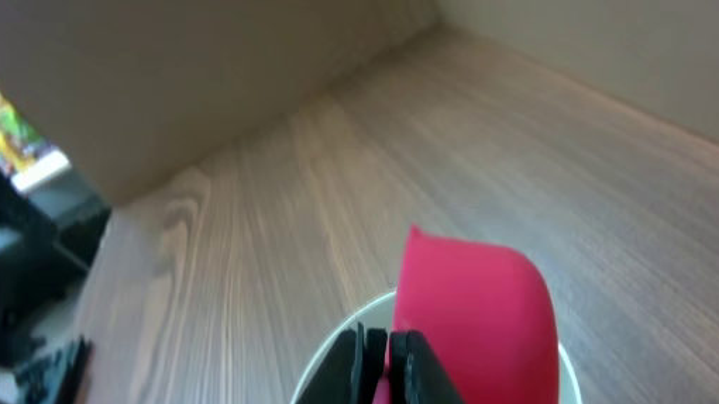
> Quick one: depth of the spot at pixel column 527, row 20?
59.6 centimetres
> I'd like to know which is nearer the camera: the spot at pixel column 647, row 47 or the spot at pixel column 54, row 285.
the spot at pixel column 647, row 47
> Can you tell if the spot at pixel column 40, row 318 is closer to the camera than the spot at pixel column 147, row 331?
no
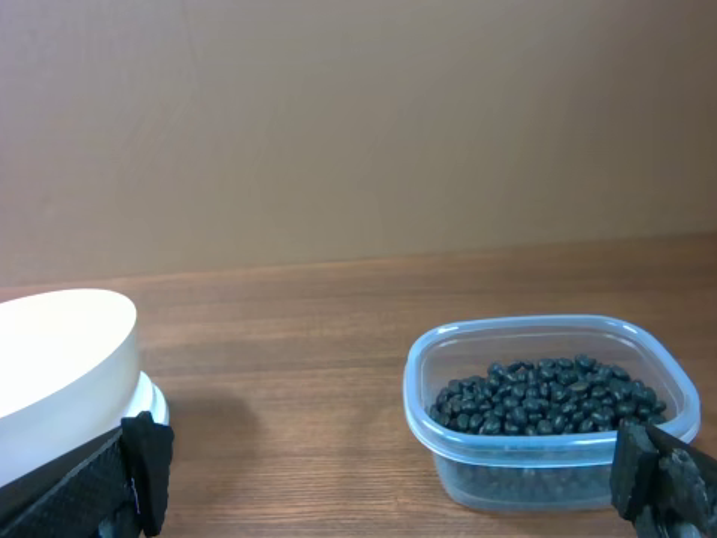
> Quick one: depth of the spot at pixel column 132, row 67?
55.5 centimetres
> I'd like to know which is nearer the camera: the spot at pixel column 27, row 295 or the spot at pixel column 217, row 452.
the spot at pixel column 217, row 452
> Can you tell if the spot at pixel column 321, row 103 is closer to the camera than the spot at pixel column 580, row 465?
no
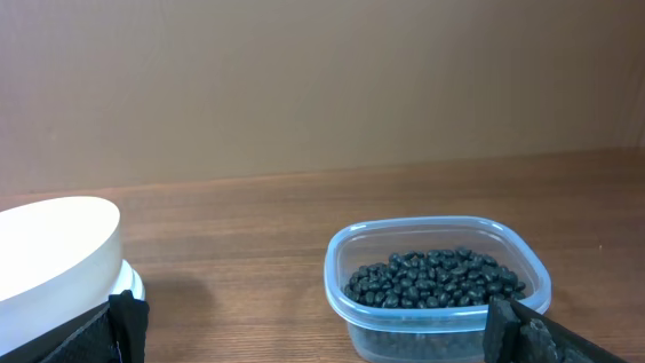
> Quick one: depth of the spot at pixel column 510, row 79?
56.9 centimetres
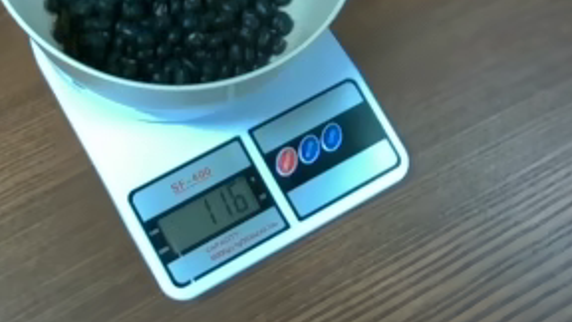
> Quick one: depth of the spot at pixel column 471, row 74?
40.8 centimetres
